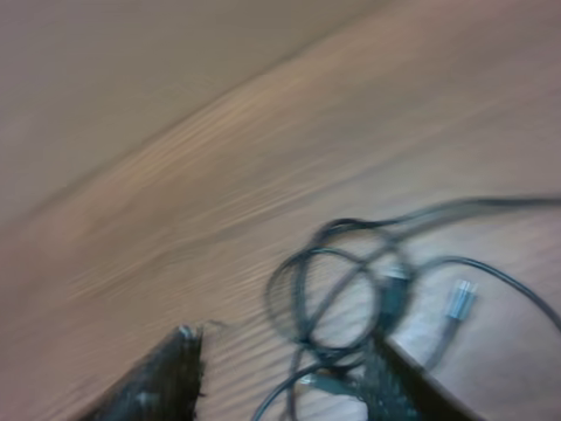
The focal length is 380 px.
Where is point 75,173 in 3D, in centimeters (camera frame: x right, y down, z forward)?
(-26.8, -4.8, 49.9)

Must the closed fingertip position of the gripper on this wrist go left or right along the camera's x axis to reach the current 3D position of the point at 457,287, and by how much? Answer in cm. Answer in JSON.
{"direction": "right", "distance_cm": 13.2}

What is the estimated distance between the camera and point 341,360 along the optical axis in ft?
0.990

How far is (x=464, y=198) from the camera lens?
0.982 ft

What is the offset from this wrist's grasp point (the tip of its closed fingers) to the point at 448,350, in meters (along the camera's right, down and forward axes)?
(0.121, 0.067, 0.178)

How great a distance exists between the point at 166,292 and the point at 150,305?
2.4cm

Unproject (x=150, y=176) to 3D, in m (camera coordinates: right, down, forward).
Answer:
(-0.155, -0.041, 0.456)

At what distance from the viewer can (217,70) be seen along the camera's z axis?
417 millimetres

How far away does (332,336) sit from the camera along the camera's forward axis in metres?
0.311

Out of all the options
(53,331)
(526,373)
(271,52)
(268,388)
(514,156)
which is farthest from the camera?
(53,331)

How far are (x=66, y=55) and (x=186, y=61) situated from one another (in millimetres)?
111

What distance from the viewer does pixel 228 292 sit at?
364 mm

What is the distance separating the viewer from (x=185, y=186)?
1.403ft

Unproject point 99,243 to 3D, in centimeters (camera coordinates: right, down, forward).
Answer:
(-21.6, 4.0, 45.7)

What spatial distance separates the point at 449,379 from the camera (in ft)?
0.877

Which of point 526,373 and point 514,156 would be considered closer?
point 526,373

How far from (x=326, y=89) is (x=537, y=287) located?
0.255 metres

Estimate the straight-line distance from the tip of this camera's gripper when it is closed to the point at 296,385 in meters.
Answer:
0.243

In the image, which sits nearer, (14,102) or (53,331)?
(14,102)

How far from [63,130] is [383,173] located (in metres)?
0.357

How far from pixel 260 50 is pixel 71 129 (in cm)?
23.1

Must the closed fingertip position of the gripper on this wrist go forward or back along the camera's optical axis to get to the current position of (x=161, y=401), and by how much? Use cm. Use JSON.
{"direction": "back", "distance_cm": 3.4}

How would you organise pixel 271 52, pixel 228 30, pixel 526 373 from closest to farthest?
pixel 526 373 → pixel 228 30 → pixel 271 52

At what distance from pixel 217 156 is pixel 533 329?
1.070ft

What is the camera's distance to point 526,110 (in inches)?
11.75

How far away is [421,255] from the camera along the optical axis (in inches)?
11.83
